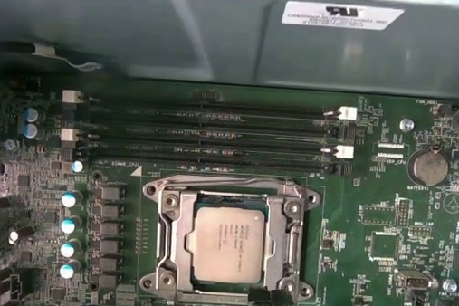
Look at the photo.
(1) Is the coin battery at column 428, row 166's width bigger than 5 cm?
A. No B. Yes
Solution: A. No
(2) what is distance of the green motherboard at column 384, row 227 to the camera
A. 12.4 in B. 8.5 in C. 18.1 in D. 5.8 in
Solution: B. 8.5 in
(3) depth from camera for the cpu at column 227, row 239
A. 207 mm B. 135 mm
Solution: A. 207 mm
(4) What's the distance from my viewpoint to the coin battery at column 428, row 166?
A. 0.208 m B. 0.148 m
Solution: A. 0.208 m
